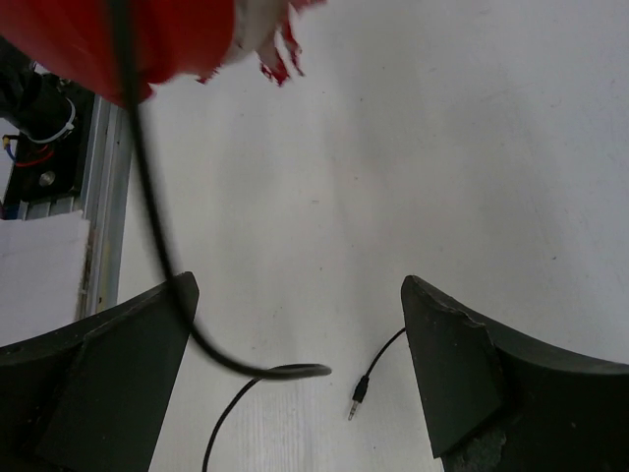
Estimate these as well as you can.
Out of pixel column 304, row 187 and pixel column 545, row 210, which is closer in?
pixel column 545, row 210
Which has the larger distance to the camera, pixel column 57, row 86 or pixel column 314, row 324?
pixel column 57, row 86
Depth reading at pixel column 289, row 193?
14.8 inches
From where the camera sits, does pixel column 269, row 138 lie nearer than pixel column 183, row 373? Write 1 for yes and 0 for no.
0
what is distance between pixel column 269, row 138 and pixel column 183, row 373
9.6 inches
